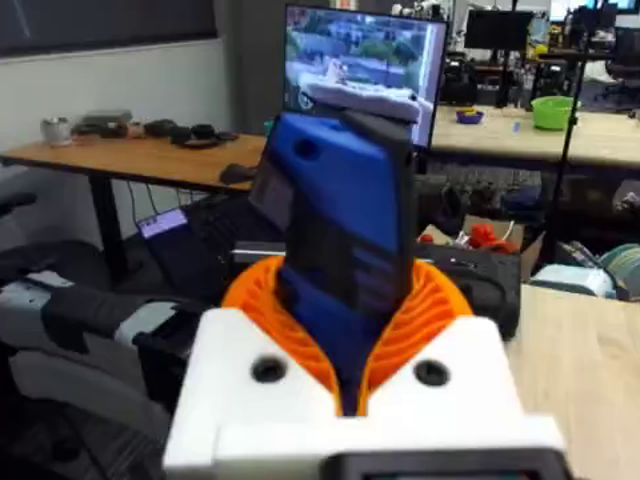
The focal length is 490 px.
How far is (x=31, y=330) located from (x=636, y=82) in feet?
22.723

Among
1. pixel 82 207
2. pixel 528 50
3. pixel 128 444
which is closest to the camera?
pixel 128 444

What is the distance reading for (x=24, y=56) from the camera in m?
2.162

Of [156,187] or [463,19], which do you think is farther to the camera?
[463,19]

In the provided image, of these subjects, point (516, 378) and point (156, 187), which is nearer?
point (516, 378)

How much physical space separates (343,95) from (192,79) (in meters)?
1.853

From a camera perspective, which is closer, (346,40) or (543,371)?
(543,371)

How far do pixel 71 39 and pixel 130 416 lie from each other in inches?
96.22

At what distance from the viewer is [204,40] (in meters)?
3.179

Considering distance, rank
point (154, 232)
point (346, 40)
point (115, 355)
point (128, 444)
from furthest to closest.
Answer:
point (128, 444), point (346, 40), point (154, 232), point (115, 355)

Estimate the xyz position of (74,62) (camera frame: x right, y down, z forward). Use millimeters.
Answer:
(-1185, -860, 2371)

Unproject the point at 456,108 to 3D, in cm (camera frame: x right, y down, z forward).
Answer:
(75.7, -72.9, 267.0)

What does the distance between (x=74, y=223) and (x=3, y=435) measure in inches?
43.93

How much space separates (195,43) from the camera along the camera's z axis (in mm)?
3104

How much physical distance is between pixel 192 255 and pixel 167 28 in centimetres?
239.2

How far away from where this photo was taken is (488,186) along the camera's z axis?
3.016 meters

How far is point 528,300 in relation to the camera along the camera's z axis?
0.795m

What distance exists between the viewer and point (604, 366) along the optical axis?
652 mm

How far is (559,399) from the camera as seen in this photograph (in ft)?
1.970

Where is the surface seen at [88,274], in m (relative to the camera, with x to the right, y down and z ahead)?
(-0.790, 0.116, 1.692)

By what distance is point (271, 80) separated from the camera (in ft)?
10.841

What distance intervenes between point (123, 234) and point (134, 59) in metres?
0.977

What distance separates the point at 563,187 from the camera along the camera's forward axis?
2.500 meters
